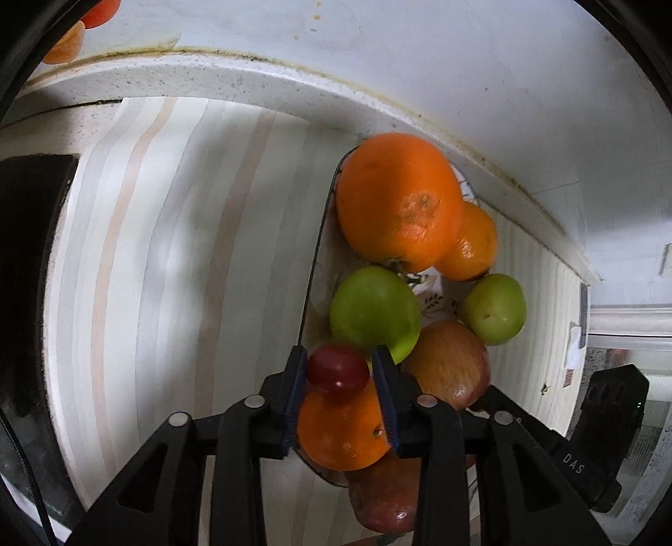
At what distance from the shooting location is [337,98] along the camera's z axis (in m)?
0.149

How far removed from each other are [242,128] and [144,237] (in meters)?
0.104

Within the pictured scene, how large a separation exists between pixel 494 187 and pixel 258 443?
0.935ft

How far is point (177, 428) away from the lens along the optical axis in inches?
2.40

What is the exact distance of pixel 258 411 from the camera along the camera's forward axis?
2.90 inches

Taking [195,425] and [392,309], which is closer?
[195,425]

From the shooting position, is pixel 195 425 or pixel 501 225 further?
pixel 501 225

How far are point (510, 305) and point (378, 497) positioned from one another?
5.73 inches

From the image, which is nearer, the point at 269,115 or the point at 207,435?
the point at 207,435

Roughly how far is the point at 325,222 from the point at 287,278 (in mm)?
45

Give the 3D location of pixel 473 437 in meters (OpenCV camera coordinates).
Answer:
(0.044, 0.050, 0.064)

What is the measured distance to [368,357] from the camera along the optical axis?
127 mm

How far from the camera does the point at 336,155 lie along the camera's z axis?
7.17 inches

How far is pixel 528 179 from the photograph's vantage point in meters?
0.200

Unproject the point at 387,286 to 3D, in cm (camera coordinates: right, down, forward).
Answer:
(2.5, 0.1, 12.9)

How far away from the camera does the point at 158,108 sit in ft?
0.419

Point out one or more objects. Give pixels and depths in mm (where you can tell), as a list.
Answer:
- small dark red fruit (339, 371): 112 mm
- raised counter ledge (293, 90): 141 mm
- black stove (25, 273)
- orange (342, 433): 117 mm
- glass plate (312, 269)

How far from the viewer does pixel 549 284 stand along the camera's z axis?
1.036ft
